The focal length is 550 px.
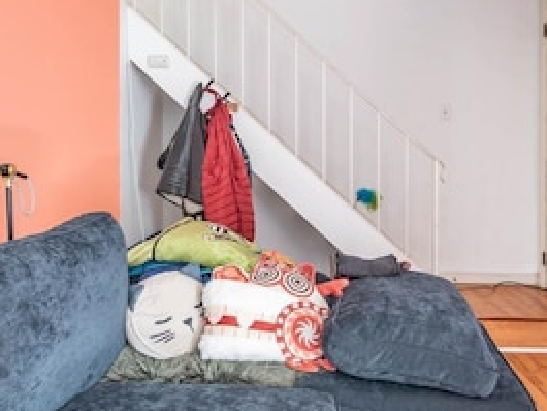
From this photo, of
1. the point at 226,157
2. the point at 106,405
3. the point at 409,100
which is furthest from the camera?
the point at 409,100

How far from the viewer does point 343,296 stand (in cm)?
197

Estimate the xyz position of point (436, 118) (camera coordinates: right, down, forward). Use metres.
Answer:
(1.31, -0.71, 4.34)

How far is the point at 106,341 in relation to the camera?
174cm

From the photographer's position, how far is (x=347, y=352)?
1.75 m

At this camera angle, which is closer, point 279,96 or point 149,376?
point 149,376

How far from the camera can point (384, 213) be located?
4.48m

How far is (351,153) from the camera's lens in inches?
168

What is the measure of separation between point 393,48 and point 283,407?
343 cm

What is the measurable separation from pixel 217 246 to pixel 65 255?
91cm

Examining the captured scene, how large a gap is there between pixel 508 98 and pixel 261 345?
10.9ft

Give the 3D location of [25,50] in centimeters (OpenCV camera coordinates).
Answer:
(-134, -85, 293)

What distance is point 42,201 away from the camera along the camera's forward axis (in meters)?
3.10

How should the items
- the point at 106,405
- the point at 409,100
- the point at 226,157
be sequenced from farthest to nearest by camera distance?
the point at 409,100
the point at 226,157
the point at 106,405

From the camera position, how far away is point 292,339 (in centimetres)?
185

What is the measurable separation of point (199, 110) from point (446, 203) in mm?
2115

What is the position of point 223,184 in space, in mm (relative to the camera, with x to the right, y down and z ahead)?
(-322, -148, 3608)

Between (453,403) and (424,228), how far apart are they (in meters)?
2.88

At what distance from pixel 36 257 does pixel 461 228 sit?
359 cm

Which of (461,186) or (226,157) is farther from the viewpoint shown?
(461,186)

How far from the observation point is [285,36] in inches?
171

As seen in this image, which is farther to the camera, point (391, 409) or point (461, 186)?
point (461, 186)

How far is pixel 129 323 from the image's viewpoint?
191cm
